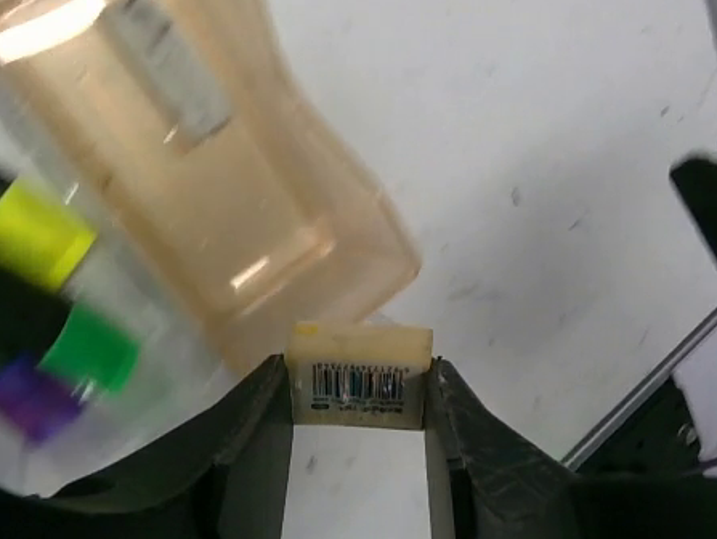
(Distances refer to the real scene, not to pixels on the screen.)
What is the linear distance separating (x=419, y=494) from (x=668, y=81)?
0.282 m

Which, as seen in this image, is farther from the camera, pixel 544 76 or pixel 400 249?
pixel 544 76

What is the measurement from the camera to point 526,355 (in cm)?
36.0

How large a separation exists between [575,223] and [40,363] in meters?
0.278

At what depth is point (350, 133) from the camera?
0.947 ft

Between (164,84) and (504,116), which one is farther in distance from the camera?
(504,116)

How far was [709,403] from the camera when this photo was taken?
0.443 meters

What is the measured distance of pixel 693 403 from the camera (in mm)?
435

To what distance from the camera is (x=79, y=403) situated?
0.804 ft

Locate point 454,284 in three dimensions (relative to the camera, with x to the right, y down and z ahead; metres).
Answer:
(0.051, 0.008, 0.328)

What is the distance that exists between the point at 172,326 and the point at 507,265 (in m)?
0.178

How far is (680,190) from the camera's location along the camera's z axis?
0.519 feet

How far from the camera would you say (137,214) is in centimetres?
25.4

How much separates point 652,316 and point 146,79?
13.03 inches

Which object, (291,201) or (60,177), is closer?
(60,177)

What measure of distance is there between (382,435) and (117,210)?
0.557 feet

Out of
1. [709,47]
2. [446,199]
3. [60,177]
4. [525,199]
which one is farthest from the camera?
[709,47]

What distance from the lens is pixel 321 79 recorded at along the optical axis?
0.278m

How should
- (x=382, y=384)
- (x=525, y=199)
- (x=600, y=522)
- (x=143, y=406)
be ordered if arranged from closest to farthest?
1. (x=600, y=522)
2. (x=382, y=384)
3. (x=143, y=406)
4. (x=525, y=199)

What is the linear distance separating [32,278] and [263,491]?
0.157 meters

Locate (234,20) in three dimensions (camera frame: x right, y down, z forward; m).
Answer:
(-0.049, -0.100, 0.258)

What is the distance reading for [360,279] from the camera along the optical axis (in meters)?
0.305

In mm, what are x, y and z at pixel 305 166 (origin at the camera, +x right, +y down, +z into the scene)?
(-23, -45, 282)
